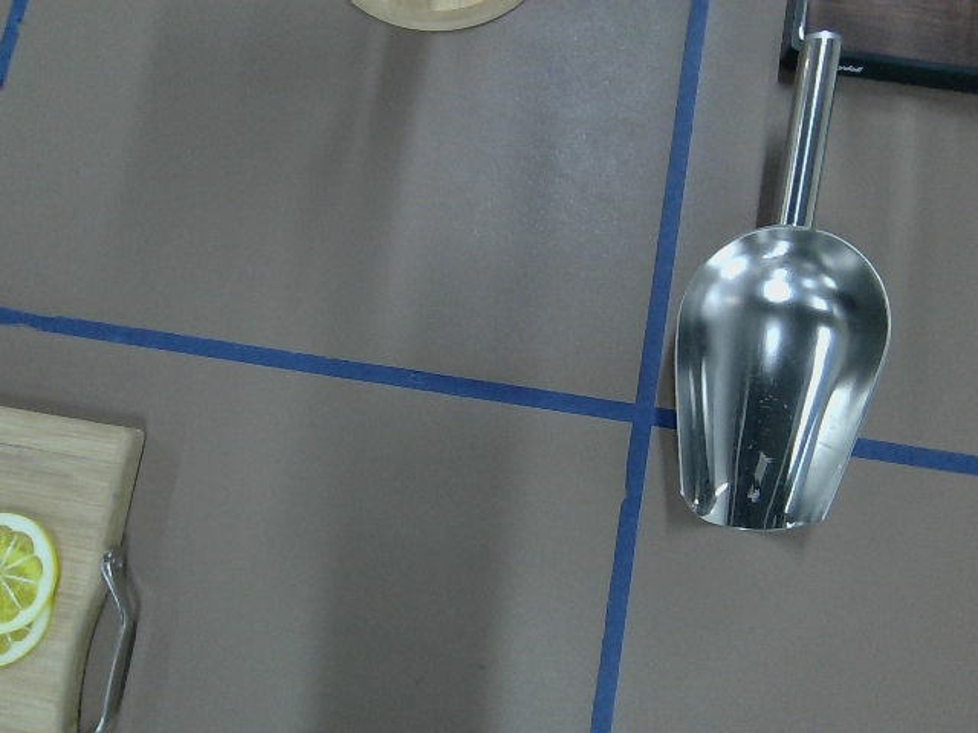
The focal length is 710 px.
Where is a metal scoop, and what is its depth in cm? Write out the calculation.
Pixel: (783, 336)
Opposite edges: (713, 258), (888, 316)
Apparent size = √((888 - 713)² + (316 - 258)²) = 184 px
Actual size ≈ 8.4 cm
Depth = focal length · actual size / apparent size = 710 · 8.4 / 184 = 32.4 cm
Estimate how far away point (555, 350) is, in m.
0.38
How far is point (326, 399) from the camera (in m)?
0.38
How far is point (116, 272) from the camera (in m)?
0.40
